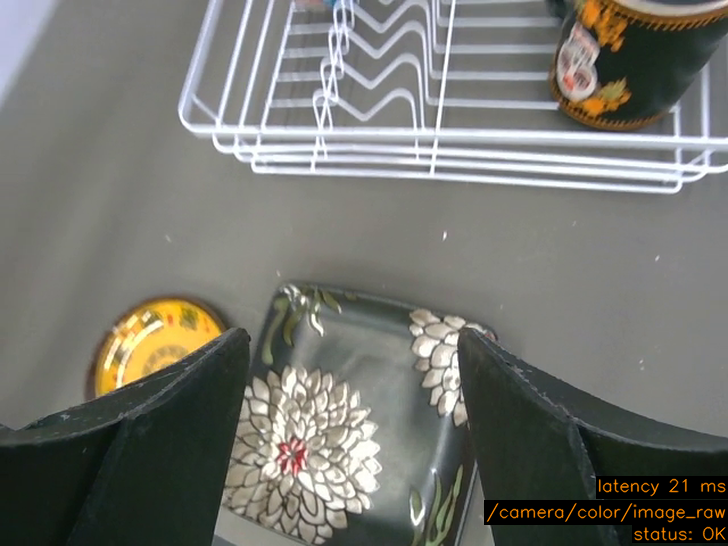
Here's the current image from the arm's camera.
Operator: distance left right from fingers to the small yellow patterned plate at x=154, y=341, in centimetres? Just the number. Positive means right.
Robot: -19.5
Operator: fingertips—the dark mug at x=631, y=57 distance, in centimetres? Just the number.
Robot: 28.6
